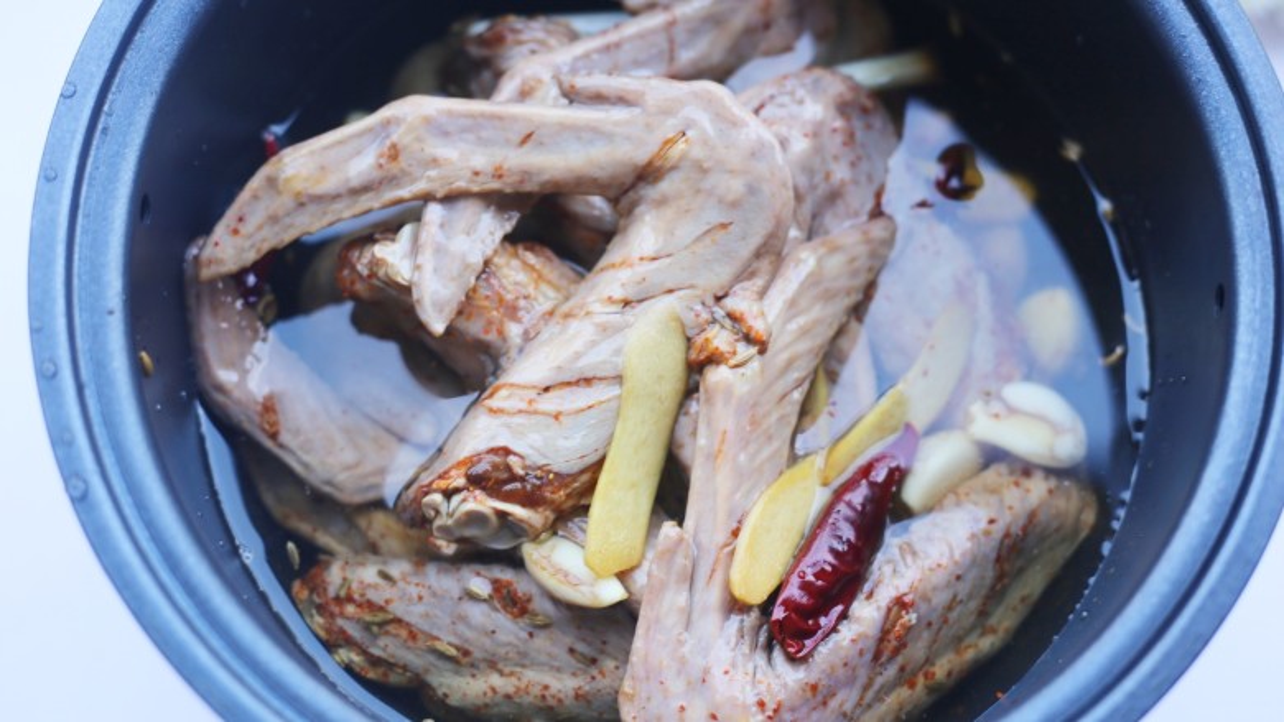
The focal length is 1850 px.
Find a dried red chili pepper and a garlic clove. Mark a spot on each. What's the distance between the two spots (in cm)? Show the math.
Dried red chili pepper: at (840, 550), depth ≈ 37.2 cm
Garlic clove: at (1031, 425), depth ≈ 40.3 cm
Offset in the image plane ≈ 5.1 cm
Depth offset = 40.3 - 37.2 = 3.1 cm
Distance = sqrt(offset in the image plane^2 + depth offset^2) = sqrt(5.1^2 + 3.1^2) = 6.0 cm
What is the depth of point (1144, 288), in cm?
41.2
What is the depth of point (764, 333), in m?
0.374
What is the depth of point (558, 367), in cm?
37.1
